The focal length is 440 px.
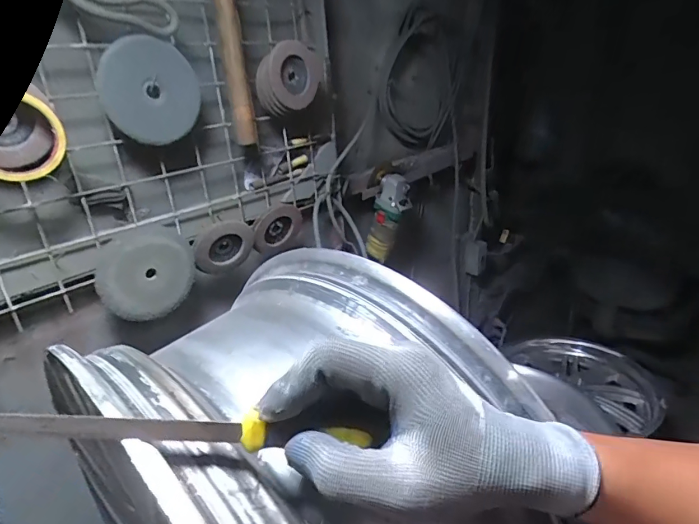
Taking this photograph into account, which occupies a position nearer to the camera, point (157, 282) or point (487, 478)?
point (487, 478)

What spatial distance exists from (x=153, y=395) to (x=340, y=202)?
57.8 cm

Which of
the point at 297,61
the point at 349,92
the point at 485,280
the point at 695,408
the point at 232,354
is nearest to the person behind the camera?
the point at 232,354

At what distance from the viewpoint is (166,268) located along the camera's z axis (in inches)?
23.51

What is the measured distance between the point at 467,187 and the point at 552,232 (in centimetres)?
50.4

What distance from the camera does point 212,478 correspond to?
23.6cm

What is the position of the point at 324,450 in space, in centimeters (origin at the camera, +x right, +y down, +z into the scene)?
(-1.3, 9.3, 21.8)

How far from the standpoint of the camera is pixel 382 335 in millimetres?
348

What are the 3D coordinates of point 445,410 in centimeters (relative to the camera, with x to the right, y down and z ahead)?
(4.7, 7.3, 21.7)

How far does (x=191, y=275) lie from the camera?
2.074 ft

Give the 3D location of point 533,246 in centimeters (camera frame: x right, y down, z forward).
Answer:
(64.9, -5.6, 156.4)

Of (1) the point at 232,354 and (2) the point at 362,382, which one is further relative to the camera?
(1) the point at 232,354

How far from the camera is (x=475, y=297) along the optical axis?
140.1 cm

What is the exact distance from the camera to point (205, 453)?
0.24 metres

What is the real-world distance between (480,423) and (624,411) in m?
1.15

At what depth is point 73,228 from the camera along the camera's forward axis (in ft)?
1.76

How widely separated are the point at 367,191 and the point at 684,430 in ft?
5.45

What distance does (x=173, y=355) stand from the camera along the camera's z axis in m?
0.36

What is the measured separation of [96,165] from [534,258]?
4.736 ft

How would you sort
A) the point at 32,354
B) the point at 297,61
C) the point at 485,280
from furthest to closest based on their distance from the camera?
the point at 485,280 > the point at 297,61 > the point at 32,354

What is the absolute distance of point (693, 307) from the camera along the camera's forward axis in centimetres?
147.7

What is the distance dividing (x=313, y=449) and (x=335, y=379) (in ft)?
0.12
